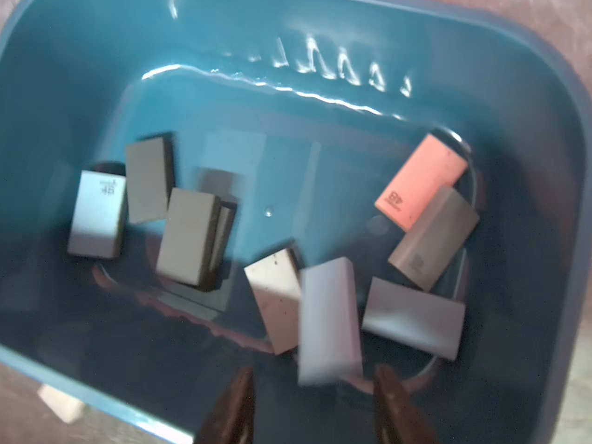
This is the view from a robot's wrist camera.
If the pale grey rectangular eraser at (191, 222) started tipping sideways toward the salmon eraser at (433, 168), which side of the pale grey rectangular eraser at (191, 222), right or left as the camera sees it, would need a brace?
Right.
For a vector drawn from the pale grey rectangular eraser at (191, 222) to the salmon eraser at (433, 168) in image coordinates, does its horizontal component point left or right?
Right.
